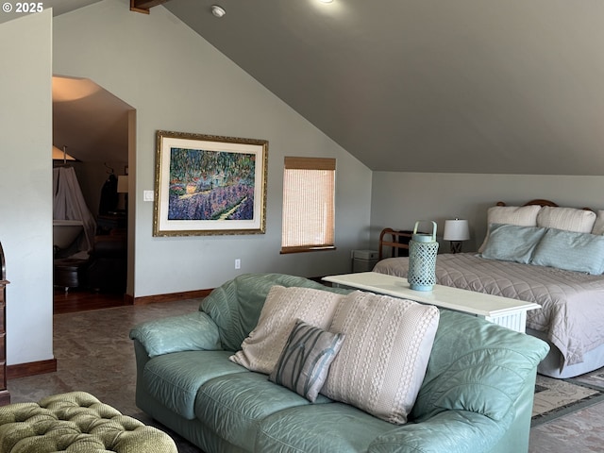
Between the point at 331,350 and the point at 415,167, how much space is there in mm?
5370

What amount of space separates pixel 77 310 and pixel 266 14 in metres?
3.52

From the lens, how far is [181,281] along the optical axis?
22.9 ft

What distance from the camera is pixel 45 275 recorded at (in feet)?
14.4

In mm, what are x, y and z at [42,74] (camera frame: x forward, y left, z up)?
(4258, 1774, 1044)

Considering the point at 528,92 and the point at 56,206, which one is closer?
the point at 528,92

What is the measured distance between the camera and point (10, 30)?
4137 mm

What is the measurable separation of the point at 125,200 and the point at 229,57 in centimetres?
259

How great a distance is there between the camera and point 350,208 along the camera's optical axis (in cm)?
853

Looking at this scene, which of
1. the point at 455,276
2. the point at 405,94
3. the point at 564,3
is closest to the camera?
the point at 564,3

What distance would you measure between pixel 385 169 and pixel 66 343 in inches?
189

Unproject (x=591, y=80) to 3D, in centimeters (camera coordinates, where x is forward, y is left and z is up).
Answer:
(487, -226, 114)

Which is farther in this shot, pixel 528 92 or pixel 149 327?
pixel 528 92

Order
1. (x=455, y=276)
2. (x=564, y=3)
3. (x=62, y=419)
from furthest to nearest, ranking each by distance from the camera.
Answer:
(x=455, y=276), (x=564, y=3), (x=62, y=419)

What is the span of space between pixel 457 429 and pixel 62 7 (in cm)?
423

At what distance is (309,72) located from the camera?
264 inches

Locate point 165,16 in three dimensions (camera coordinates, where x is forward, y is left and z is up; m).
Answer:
(6.68, 1.47, 2.26)

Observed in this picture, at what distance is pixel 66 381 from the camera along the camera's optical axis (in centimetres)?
425

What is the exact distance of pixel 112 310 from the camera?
6.37m

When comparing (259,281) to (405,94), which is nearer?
(259,281)

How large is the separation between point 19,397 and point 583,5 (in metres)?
4.46

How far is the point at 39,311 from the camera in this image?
437 centimetres

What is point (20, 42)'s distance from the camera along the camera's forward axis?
164 inches
